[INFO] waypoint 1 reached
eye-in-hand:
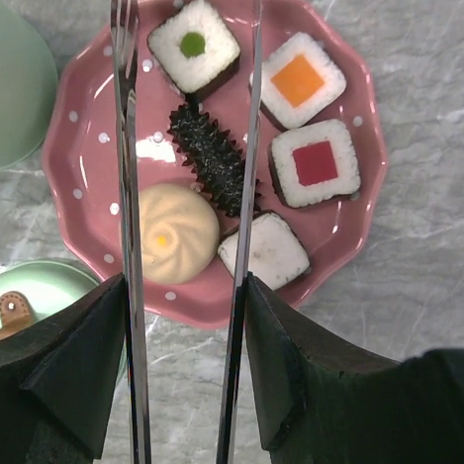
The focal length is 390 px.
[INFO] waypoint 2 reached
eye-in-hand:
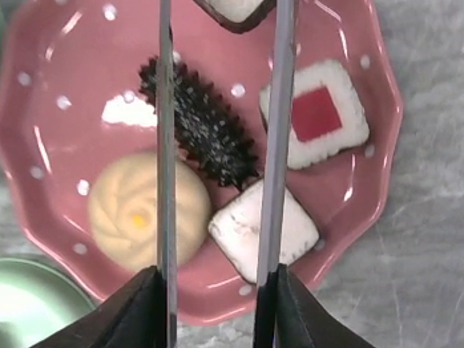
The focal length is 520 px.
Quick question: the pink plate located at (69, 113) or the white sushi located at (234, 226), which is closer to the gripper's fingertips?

white sushi

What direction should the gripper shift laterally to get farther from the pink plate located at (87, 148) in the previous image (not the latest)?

right

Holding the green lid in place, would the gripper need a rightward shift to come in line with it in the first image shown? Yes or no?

No.

